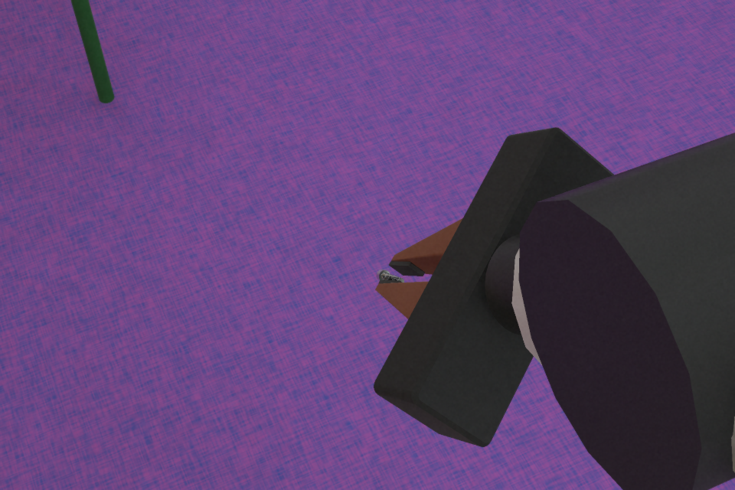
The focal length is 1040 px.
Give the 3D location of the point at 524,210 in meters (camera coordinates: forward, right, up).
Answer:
(0.418, 0.063, 0.014)

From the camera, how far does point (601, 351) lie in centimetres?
30.2

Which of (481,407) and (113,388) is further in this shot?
(113,388)

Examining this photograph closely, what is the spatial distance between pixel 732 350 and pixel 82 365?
1415 millimetres

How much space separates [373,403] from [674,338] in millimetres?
1293

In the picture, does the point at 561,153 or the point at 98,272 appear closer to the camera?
the point at 561,153

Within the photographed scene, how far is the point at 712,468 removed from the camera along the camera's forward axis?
27.4 cm

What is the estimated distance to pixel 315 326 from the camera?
1.611 meters

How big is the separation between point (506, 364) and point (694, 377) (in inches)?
6.22

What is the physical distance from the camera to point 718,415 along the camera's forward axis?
264 mm

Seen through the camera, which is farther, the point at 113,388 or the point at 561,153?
the point at 113,388

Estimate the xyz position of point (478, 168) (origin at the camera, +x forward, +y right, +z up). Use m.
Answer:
(1.805, 0.192, 0.133)

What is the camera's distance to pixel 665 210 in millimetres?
276

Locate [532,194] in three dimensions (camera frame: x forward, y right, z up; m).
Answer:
(0.420, 0.067, 0.021)

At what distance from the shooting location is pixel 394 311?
1.629m

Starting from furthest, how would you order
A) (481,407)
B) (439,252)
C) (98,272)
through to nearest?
1. (98,272)
2. (439,252)
3. (481,407)

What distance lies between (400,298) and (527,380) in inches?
44.08

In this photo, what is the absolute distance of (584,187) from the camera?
0.309 metres

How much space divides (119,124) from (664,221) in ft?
5.522

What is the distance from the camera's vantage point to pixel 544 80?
6.338ft

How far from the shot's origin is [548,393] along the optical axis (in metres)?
1.545

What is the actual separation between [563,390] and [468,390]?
72 millimetres

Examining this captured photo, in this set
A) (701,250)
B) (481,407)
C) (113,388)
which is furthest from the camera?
(113,388)
